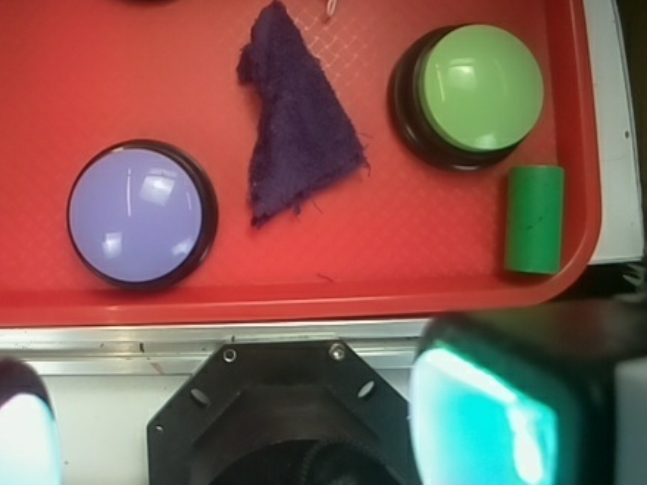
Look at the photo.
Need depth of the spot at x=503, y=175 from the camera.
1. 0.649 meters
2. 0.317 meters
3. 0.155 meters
2
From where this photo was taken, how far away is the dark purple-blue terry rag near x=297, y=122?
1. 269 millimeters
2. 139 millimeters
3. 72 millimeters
1
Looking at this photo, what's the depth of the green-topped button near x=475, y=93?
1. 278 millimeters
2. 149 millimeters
1
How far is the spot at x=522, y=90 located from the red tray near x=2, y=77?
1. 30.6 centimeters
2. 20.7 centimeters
1
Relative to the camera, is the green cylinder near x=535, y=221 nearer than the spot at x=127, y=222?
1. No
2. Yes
1
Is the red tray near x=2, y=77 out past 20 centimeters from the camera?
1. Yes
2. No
1
